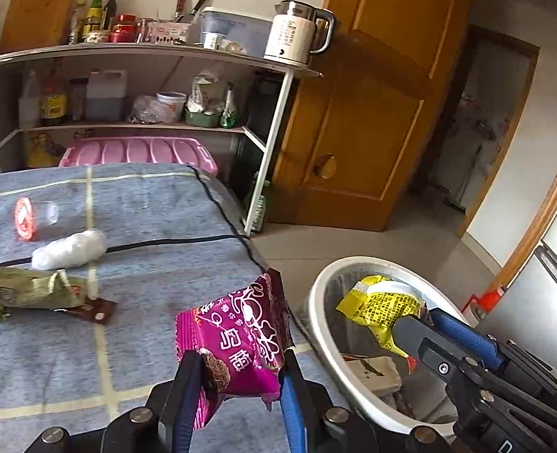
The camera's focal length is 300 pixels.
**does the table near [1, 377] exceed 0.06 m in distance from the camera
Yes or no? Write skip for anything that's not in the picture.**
Yes

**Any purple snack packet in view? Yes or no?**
Yes

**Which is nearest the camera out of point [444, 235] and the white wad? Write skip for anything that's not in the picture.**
The white wad

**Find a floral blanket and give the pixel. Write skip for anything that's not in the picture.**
skip

